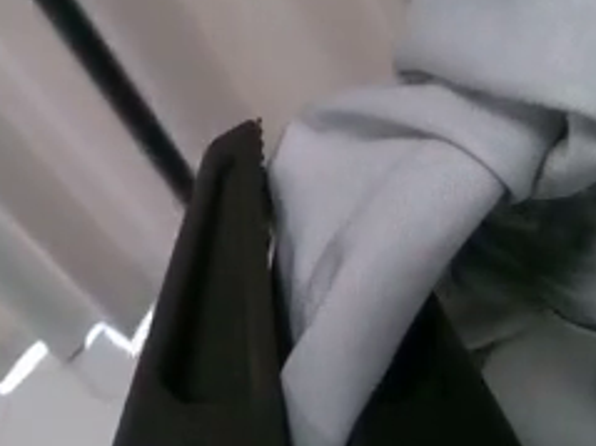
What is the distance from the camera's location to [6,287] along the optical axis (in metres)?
1.577

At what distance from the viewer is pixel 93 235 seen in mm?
1508

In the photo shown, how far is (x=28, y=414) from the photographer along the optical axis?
1733 millimetres

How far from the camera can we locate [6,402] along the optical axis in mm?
1781

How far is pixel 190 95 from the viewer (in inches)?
51.31

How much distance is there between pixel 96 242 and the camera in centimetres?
152.3

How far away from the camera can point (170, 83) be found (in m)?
1.277

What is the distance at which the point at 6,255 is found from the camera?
1515 mm

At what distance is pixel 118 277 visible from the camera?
1590mm
